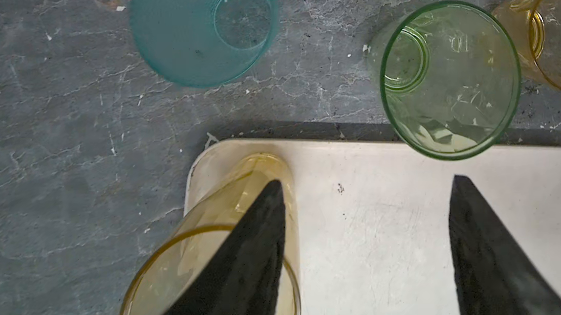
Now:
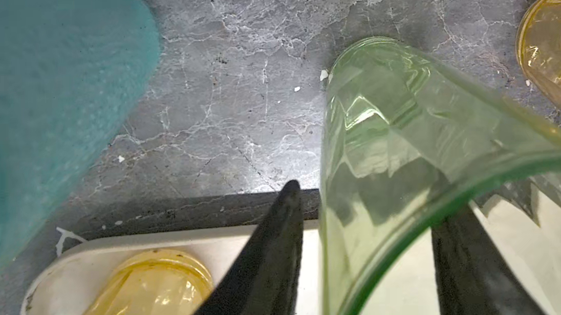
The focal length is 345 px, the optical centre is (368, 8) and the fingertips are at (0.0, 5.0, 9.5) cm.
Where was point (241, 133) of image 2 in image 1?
[316, 81]
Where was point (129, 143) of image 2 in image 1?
[253, 82]
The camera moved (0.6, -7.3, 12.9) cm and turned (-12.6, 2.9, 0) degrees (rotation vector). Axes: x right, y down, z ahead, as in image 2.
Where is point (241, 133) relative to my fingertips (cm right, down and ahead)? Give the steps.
Same point in image 1: (316, 81)
Lens distortion: small
With the camera's turn undone = (316, 81) rotated by (12.6, -2.9, 0) degrees = (299, 4)
Shift in y = 4 - 133 = -129 px
Pixels from centre = 4 - 8 = -4 px
Depth = (focal length × move down - pixels from centre × move ahead) / shift = (345 × (-7.3) - (-4) × 12.9) / (-129) = (-2518.5 - (-51.6)) / (-129) = -2466.9 / (-129) = 19.1 cm
Right of the camera ≈ -7.0 cm
Down from the camera ≈ 6.5 cm
Offset = (right, down, depth) - fingertips = (-7.0, 6.5, 19.1) - (0.0, 5.0, 9.5) = (-7.0, 1.5, 9.6) cm
If I closed now, would that point be between the fingertips? no
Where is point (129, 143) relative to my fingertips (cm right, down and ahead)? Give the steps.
Same point in image 1: (253, 82)
Lens distortion: small
With the camera's turn undone = (253, 82) rotated by (12.6, -2.9, 0) degrees = (236, 6)
Shift in y = 6 - 143 = -137 px
Pixels from centre = 6 - 8 = -2 px
Depth = (focal length × move down - pixels from centre × move ahead) / shift = (345 × (-7.3) - (-2) × 12.9) / (-137) = (-2518.5 - (-25.8)) / (-137) = -2492.7 / (-137) = 18.2 cm
Right of the camera ≈ -12.6 cm
Down from the camera ≈ 6.7 cm
Offset = (right, down, depth) - fingertips = (-12.6, 6.7, 18.2) - (0.0, 5.0, 9.5) = (-12.6, 1.7, 8.7) cm
If I closed now, would that point be between the fingertips? no
